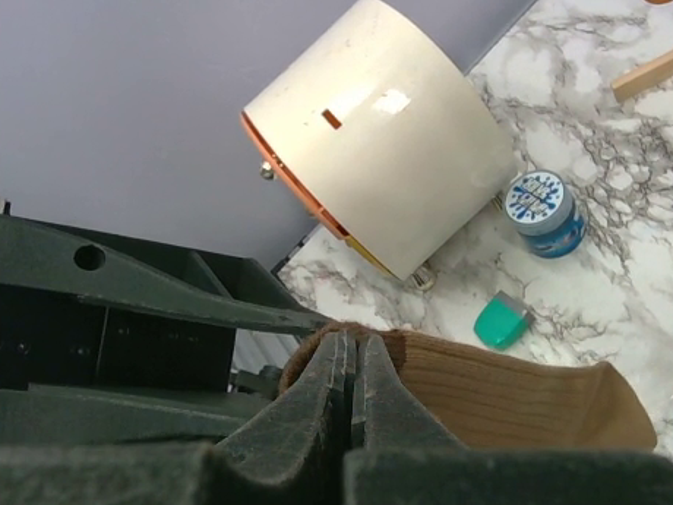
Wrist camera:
Of point (x=324, y=70) and point (x=189, y=316), which is a longer way from the camera?
A. point (x=324, y=70)
B. point (x=189, y=316)
A
What distance separates point (x=662, y=387) from the camera?
A. 880 millimetres
B. 3133 millimetres
C. 1661 millimetres
D. 467 millimetres
D
I'd like to know how much farther point (x=445, y=259) is than point (x=338, y=375) from where the camera is.
A. 551 millimetres
B. 351 millimetres
A
From where this photo was taken, how far away is point (x=49, y=18)?
A. 90 millimetres
B. 580 millimetres
C. 311 millimetres
D. 167 millimetres
B
